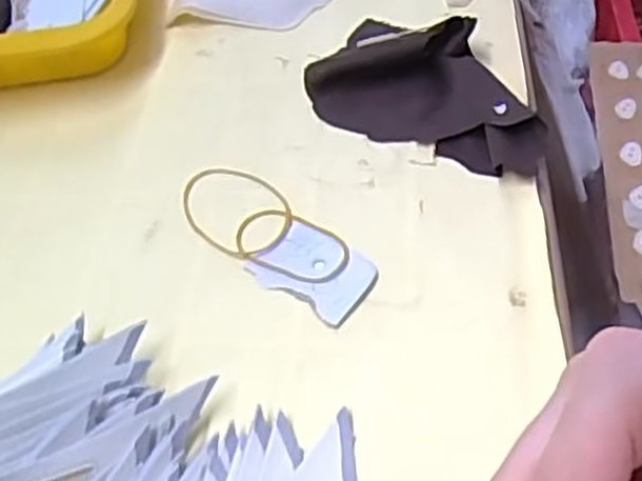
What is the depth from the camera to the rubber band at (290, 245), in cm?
35.7
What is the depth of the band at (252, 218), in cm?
37.3
